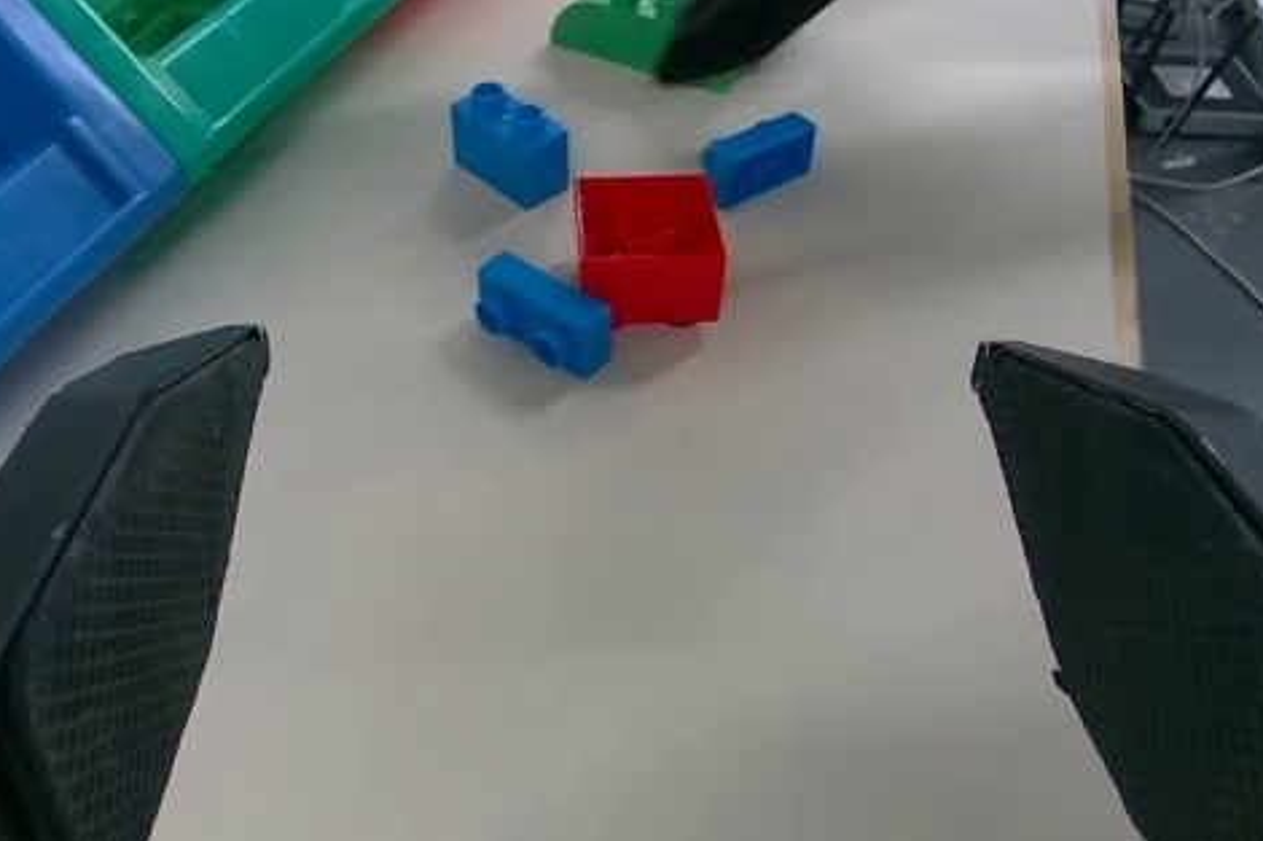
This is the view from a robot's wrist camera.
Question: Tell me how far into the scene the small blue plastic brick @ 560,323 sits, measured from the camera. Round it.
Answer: 9 in

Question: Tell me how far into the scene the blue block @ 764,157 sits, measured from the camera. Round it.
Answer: 11 in

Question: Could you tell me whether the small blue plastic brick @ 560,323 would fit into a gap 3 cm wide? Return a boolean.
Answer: true

